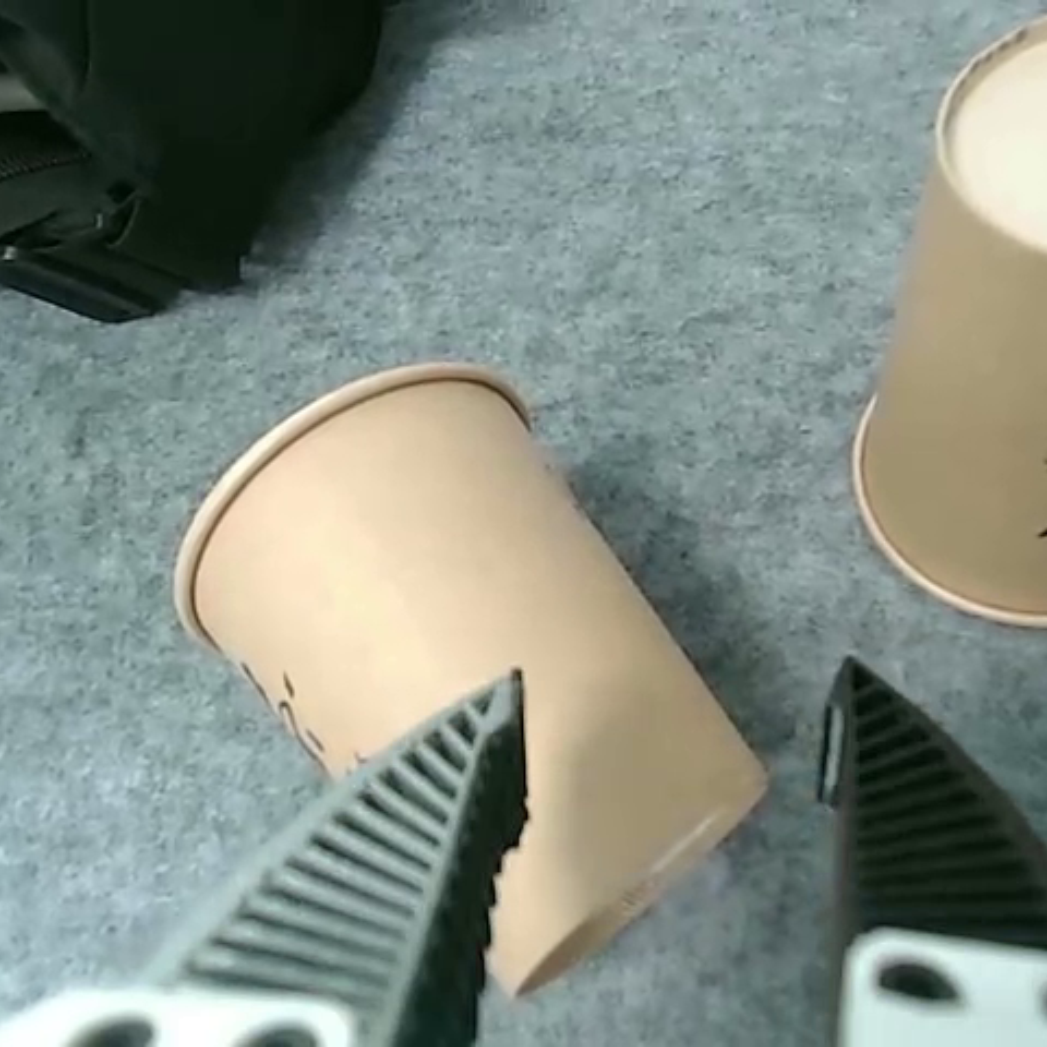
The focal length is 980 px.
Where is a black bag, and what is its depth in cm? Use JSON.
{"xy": [121, 136], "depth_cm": 23.8}
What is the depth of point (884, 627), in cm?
20.5
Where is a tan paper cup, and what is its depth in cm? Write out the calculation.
Position in the image: (393, 555)
Opposite edges: (340, 773), (602, 542)
Size in pixels = √((602 - 340)² + (773 - 542)²) = 349 px
Actual size ≈ 5.7 cm
Distance = focal length × actual size / size in pixels = 980 × 5.7 / 349 = 16.0 cm
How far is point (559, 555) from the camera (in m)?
0.164
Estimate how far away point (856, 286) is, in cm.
24.8
